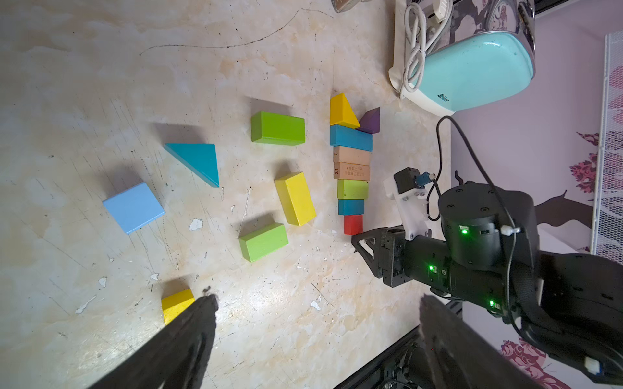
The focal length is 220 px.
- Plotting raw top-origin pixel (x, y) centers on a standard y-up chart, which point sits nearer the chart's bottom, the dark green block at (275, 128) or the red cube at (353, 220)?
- The dark green block.
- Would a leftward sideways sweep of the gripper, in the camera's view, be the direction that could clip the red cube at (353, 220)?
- No.
